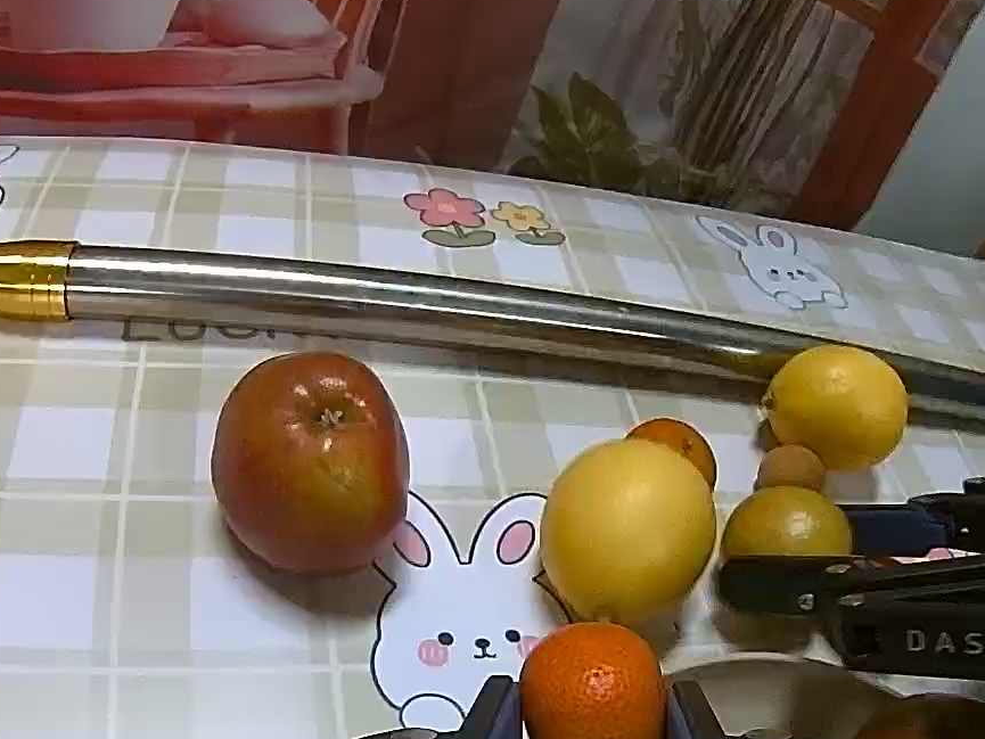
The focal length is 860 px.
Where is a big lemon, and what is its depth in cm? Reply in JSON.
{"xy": [631, 516], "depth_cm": 24.8}
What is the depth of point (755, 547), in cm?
27.4
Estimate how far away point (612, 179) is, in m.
0.687
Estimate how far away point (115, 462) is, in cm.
24.8
